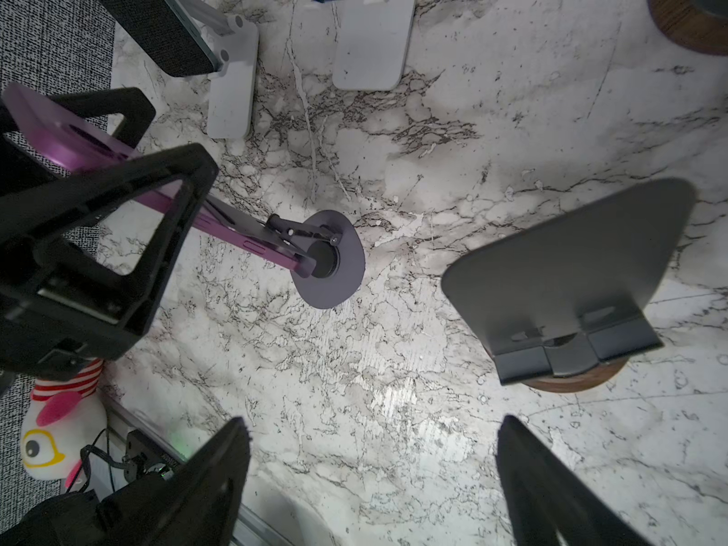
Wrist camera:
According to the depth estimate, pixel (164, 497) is sixty-eight millimetres from the camera.
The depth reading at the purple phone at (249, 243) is one hundred eighty-eight millimetres.
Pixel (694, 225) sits one hundred seventy-one millimetres from the camera.
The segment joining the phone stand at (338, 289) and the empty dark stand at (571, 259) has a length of two hundred twelve millimetres.
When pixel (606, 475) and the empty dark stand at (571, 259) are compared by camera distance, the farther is pixel (606, 475).
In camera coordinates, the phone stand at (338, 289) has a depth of two hundred eighty-five millimetres.
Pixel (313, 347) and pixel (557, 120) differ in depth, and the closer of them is pixel (557, 120).
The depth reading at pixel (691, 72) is one hundred sixty-nine millimetres.
